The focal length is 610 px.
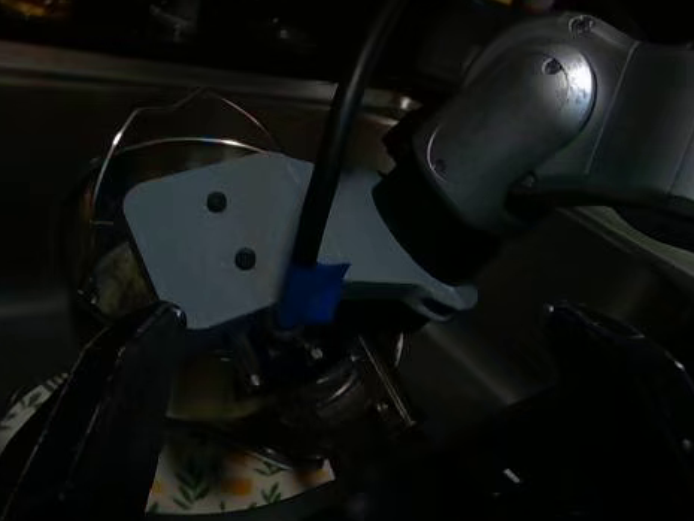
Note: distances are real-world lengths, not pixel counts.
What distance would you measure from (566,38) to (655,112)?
0.035 metres

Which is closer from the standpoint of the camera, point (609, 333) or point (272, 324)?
point (609, 333)

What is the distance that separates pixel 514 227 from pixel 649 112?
52 millimetres

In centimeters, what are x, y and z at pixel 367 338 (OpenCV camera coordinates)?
(0.7, 2.6, 20.7)

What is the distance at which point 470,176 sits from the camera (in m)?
0.189

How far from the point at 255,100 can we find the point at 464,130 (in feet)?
1.203

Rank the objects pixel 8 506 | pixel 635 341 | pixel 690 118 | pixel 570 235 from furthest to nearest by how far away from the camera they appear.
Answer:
pixel 570 235 > pixel 690 118 > pixel 635 341 > pixel 8 506

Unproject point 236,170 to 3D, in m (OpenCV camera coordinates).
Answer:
(-0.032, -0.026, 0.172)

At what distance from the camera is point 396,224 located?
0.658 ft

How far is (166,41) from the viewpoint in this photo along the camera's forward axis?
483mm

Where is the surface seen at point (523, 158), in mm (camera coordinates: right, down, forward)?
(52, -30, 182)

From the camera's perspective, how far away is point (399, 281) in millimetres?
190

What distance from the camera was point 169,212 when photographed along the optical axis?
0.527 feet

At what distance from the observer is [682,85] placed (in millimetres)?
161

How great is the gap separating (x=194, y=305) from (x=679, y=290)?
1.508 feet

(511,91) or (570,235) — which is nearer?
(511,91)

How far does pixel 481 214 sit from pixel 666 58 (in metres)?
0.065

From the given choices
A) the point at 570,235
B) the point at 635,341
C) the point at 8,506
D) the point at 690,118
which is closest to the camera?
the point at 8,506

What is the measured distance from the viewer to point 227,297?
0.515ft

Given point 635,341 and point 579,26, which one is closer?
point 635,341

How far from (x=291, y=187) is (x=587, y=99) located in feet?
0.286

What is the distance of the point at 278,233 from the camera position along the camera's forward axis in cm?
16.7

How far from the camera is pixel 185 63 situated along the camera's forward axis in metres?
0.487
